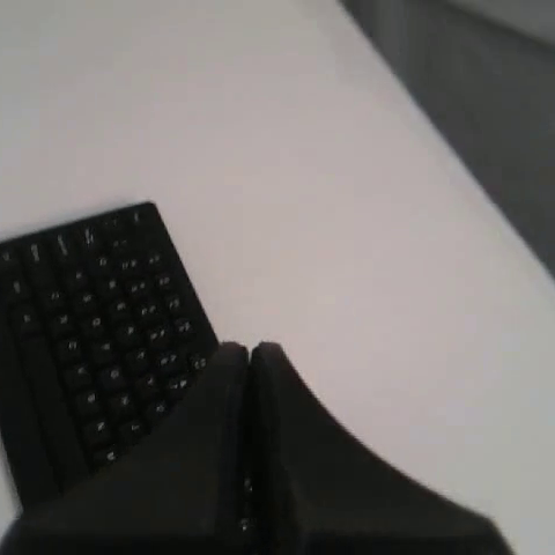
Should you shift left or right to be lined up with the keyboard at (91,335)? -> Looks like left.
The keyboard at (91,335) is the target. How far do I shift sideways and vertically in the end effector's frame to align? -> It's 0.10 meters left and 0.11 meters down in the gripper's frame.
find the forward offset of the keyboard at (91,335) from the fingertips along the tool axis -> Approx. 0.24 meters.
